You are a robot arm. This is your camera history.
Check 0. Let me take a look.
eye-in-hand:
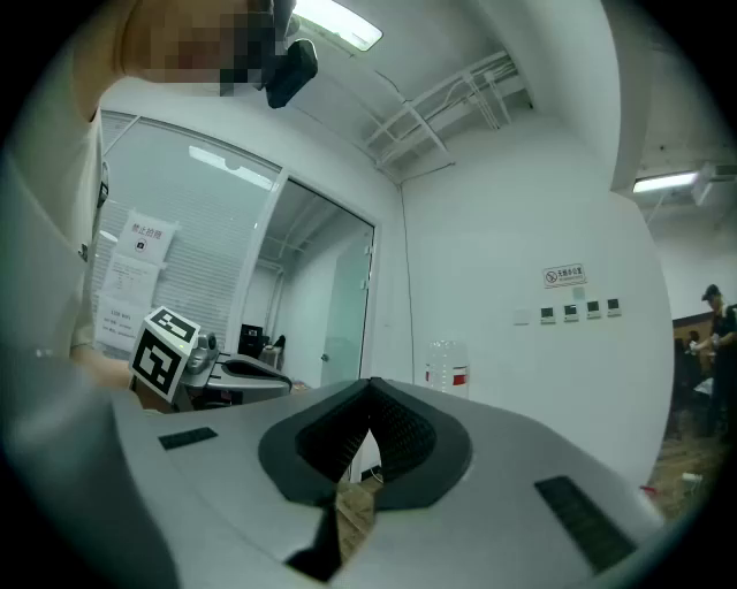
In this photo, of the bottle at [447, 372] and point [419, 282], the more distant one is point [419, 282].
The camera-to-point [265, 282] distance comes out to 4.23 m.
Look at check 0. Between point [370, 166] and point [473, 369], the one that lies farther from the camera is point [370, 166].
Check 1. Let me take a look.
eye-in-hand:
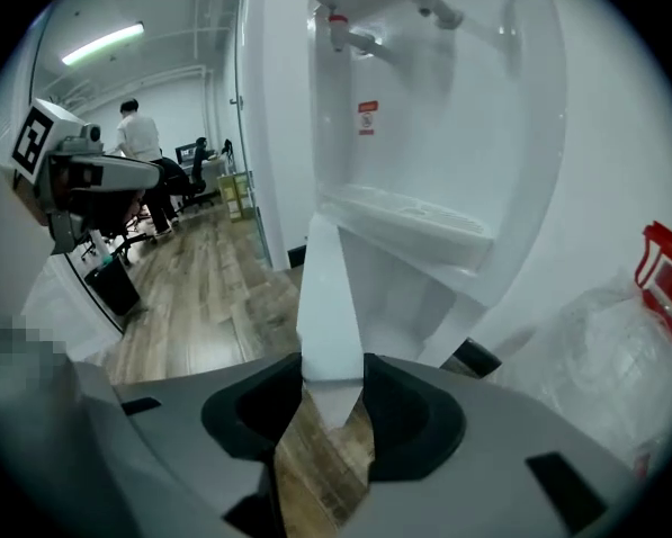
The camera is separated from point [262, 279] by 0.78 m.
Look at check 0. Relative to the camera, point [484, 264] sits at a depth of 1.07 m.
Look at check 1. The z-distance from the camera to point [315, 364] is 0.10 m.
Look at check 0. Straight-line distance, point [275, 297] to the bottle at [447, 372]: 4.56 m.
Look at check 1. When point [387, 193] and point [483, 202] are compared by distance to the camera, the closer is point [483, 202].
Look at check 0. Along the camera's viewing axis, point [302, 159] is 1.17 m out.
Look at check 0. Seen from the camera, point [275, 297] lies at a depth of 4.34 m.
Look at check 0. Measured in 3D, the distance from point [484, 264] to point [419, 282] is 0.53 m.
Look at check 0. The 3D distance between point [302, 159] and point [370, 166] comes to 0.82 m.
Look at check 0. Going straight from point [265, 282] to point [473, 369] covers 4.81 m.
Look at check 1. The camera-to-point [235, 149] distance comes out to 2.42 m.
